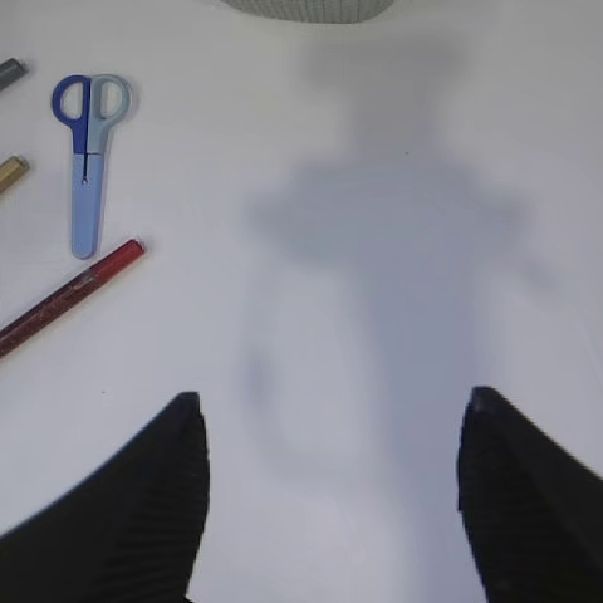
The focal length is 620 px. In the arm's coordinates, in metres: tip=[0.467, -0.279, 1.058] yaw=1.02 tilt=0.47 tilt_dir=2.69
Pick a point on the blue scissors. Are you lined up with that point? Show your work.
Blue scissors: at (88, 165)
Where the gripper would land: (342, 334)
Error right in the image ≈ -0.167 m
Error up in the image ≈ 0.111 m
Image right, in the arm's axes = (cos(yaw), sin(yaw)) = (cos(1.02), sin(1.02)) = (0.523, 0.852)
Image up, in the arm's axes = (-sin(yaw), cos(yaw)) = (-0.852, 0.523)
Move = error right · image right + error up · image up = -0.167 · (0.523, 0.852) + 0.111 · (-0.852, 0.523) = (-0.182, -0.084) m
Target = tip + move = (0.467, -0.279) + (-0.182, -0.084) = (0.285, -0.363) m
Length of the move = √((-0.182)² + (-0.084)²) = 0.200 m
Lined up (within 0.02 m)? 0.200 ≥ 0.02, so no
